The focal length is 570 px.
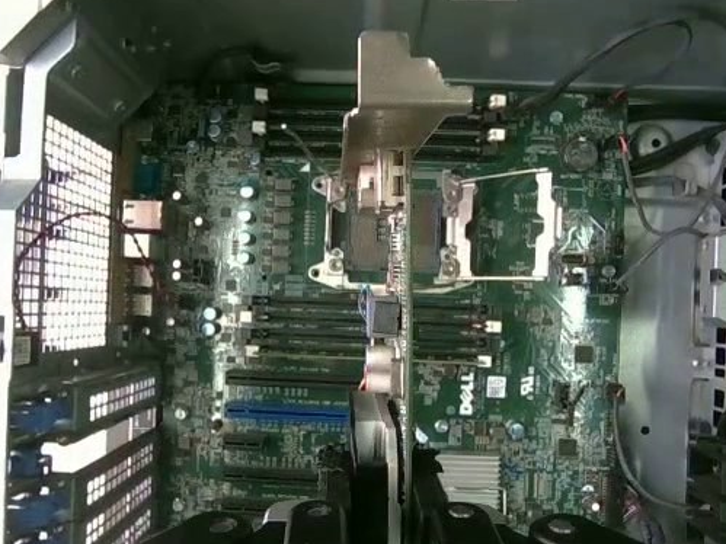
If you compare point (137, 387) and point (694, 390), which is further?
point (694, 390)

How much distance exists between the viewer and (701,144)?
0.38 meters

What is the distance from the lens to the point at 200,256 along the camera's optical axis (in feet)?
1.19

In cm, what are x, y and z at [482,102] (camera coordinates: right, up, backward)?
(7.3, 10.3, -35.7)

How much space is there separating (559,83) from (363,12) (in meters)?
0.12

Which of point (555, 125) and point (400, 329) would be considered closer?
point (400, 329)

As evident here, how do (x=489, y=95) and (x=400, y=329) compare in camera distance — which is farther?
(x=489, y=95)

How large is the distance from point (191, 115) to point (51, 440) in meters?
0.21

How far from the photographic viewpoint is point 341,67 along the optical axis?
356mm

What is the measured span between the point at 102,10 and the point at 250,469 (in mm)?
264

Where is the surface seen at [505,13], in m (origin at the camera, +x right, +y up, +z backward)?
(0.068, 0.123, -0.279)

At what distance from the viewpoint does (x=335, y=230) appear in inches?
14.17

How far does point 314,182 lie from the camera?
36.2cm

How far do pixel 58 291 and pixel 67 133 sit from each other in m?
0.08

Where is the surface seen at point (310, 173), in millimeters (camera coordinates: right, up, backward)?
(-33, 62, -364)

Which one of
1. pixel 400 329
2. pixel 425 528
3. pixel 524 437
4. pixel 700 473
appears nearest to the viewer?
pixel 425 528

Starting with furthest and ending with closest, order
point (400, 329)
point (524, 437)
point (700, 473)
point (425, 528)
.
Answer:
point (524, 437), point (700, 473), point (400, 329), point (425, 528)

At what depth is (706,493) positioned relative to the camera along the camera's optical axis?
0.961 ft

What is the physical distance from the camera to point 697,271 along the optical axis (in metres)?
0.37

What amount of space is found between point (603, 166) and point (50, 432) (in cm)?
34.0

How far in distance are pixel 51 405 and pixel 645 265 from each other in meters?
0.35

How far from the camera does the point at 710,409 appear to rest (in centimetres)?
36.0

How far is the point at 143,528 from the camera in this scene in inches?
12.97
